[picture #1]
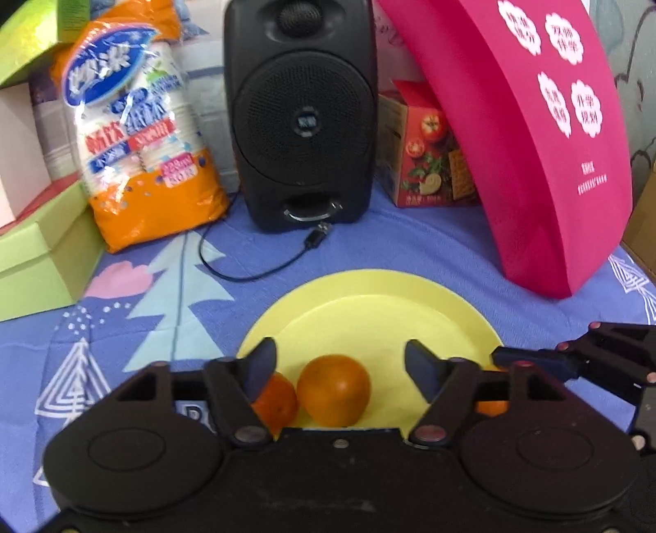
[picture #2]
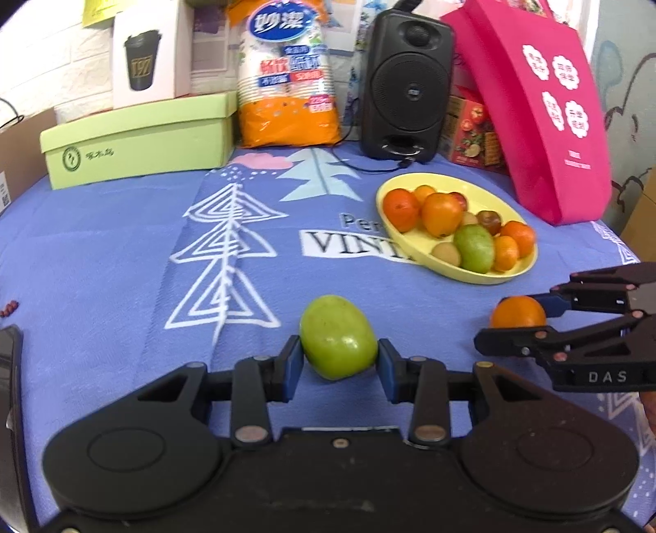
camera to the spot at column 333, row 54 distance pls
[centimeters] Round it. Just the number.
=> 45
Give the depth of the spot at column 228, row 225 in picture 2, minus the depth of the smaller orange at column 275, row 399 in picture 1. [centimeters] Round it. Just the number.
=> 11
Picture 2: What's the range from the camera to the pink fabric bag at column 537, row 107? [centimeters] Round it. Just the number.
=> 35
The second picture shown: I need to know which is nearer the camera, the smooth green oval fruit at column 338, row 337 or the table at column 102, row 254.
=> smooth green oval fruit
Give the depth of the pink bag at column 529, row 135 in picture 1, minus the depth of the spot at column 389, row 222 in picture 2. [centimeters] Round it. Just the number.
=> -9
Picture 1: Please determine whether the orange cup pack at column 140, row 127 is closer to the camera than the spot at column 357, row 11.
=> no
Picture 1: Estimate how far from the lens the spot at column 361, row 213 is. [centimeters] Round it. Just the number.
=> 32
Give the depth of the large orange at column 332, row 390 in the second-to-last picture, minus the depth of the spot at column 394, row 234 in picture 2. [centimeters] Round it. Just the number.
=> -12
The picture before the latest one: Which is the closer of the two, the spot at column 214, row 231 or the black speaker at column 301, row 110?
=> black speaker at column 301, row 110
